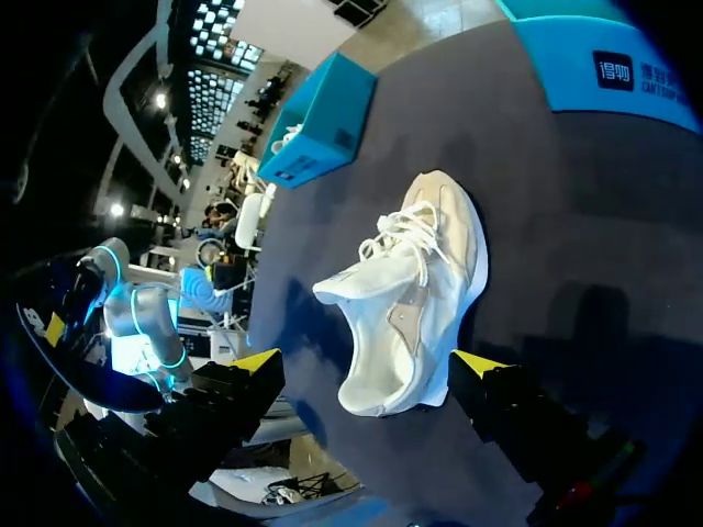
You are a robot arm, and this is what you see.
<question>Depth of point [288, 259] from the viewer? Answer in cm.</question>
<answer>I'd say 66.0 centimeters.</answer>
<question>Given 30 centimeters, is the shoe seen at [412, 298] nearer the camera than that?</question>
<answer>yes</answer>
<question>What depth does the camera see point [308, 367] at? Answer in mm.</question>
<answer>The camera is 489 millimeters from point [308, 367].</answer>
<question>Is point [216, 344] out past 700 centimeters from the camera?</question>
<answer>no</answer>
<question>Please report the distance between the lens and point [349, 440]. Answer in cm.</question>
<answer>It's about 34.8 centimeters away.</answer>
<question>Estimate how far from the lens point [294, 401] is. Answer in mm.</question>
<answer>About 517 millimeters.</answer>
